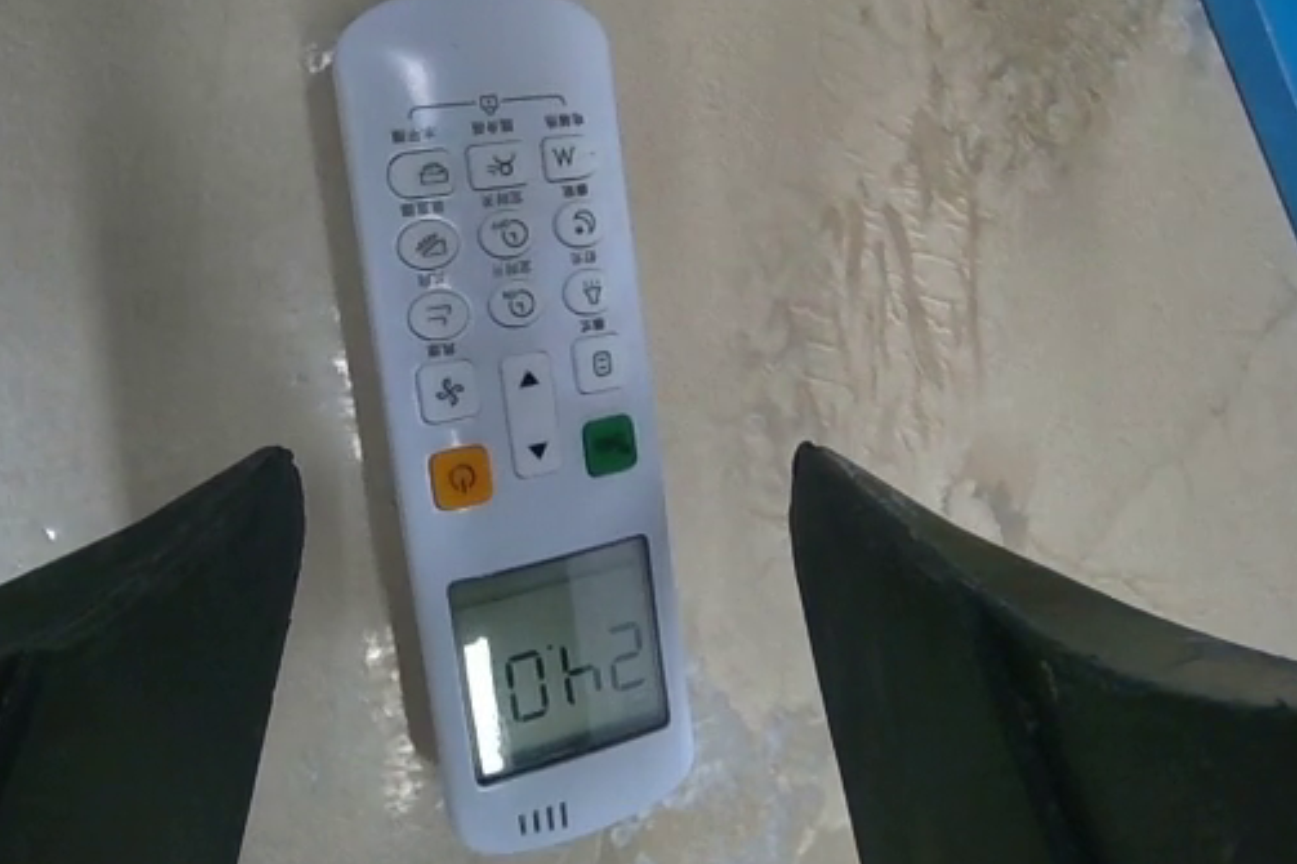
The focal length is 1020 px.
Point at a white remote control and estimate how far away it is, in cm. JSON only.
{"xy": [478, 125], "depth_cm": 16.0}
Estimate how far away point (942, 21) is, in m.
0.215
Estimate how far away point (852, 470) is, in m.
0.130
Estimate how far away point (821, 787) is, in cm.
21.6
